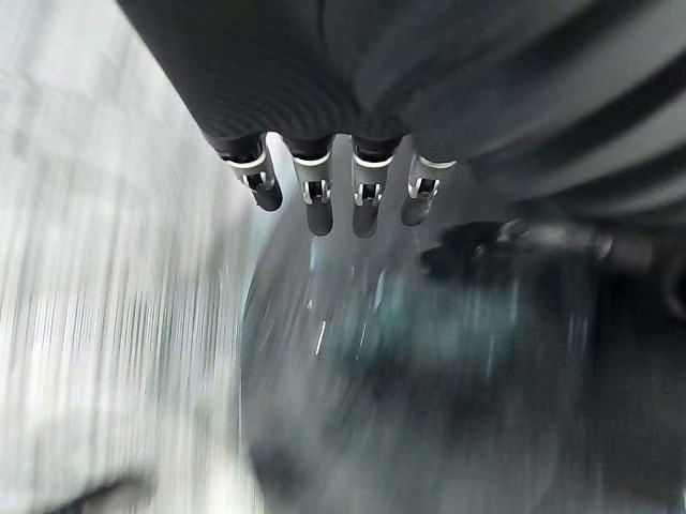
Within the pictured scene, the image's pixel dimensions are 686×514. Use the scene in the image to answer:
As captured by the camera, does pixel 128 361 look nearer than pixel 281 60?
No

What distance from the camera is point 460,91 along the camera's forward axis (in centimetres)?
7.1

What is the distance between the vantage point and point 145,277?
516 mm

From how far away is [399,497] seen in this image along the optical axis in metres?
0.253

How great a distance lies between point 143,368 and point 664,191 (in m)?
0.601

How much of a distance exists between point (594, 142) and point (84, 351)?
60.0cm

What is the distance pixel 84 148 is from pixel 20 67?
126mm

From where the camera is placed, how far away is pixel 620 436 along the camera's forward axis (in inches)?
4.93

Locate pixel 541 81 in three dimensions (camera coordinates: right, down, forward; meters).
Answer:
(0.038, -0.039, 0.067)

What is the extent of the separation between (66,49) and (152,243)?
0.302m

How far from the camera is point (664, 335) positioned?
12.6cm

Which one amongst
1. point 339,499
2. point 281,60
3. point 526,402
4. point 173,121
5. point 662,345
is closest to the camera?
point 281,60

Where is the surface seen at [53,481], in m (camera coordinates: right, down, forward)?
(-0.398, 0.273, 0.441)

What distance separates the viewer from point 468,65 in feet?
0.208

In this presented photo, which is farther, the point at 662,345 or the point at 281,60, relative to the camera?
the point at 662,345

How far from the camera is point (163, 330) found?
525 millimetres

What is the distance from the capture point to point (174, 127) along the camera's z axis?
0.553 metres

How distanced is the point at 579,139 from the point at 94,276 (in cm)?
58.5

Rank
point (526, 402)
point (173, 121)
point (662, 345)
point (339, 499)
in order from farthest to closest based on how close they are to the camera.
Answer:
point (173, 121)
point (339, 499)
point (526, 402)
point (662, 345)

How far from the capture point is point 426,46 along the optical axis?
60mm

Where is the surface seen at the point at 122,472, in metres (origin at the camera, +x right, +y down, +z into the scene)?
(-0.331, 0.283, 0.483)

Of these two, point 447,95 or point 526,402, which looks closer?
point 447,95

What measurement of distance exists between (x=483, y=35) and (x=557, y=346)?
0.480ft
